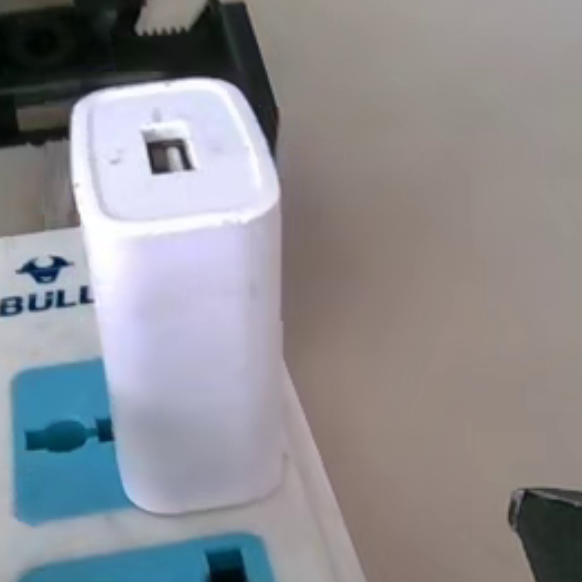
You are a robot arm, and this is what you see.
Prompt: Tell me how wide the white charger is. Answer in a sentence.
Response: A gripper closing on the white charger needs an opening of about 2.3cm.

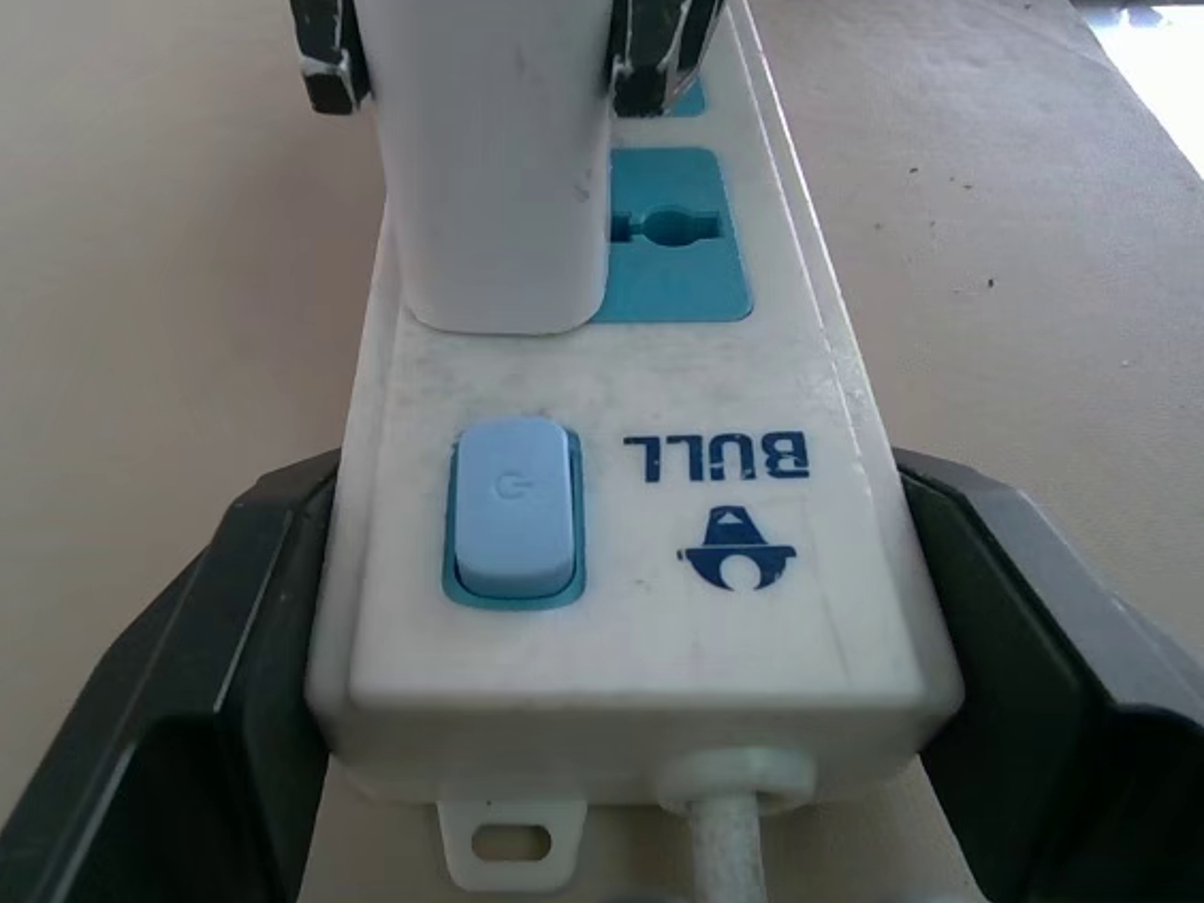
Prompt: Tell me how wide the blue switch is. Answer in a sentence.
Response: A gripper closing on the blue switch needs an opening of about 1.2cm.

